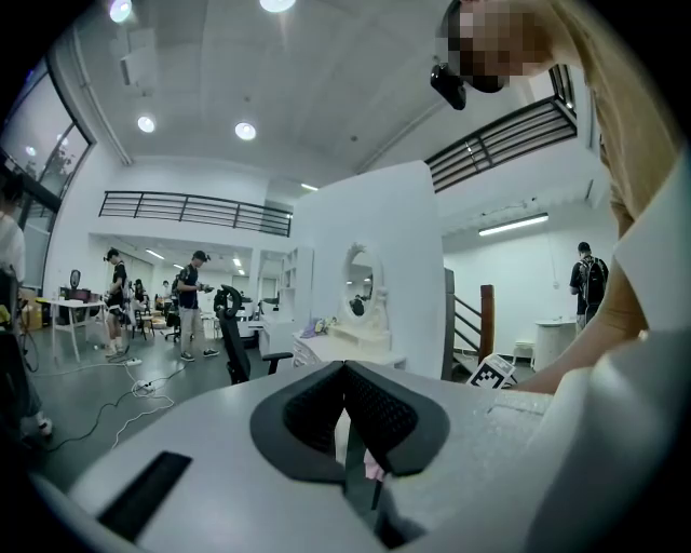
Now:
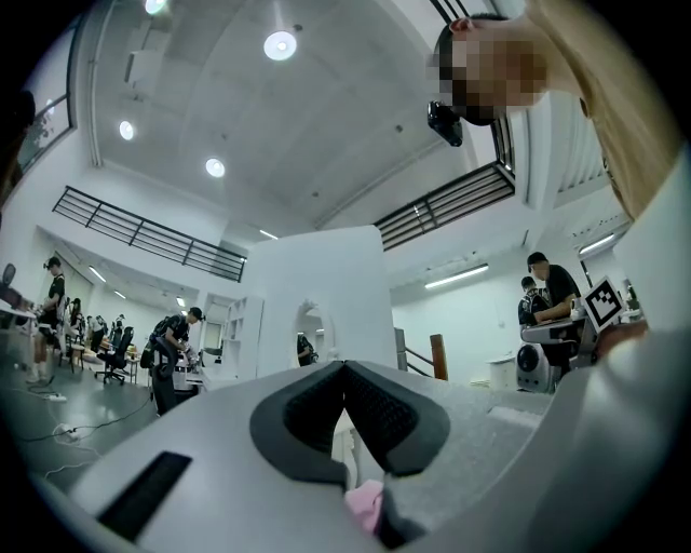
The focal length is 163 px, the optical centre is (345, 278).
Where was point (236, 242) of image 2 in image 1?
[280, 199]
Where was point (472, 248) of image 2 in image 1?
[531, 194]
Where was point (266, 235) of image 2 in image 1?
[307, 189]
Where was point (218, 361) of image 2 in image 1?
[276, 309]
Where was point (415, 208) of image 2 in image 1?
[467, 145]
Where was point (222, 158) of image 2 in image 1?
[250, 120]
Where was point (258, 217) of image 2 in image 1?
[298, 171]
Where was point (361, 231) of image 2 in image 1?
[409, 168]
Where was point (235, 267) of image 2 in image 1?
[283, 223]
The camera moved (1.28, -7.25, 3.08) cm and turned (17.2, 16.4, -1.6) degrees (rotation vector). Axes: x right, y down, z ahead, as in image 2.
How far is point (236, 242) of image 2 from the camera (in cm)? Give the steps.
Same point in image 1: (280, 199)
Lens distortion: too large to triangulate
Depth ≈ 575.0 cm
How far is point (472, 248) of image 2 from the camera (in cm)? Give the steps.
Same point in image 1: (531, 194)
Lens distortion: too large to triangulate
Depth ≈ 230.4 cm
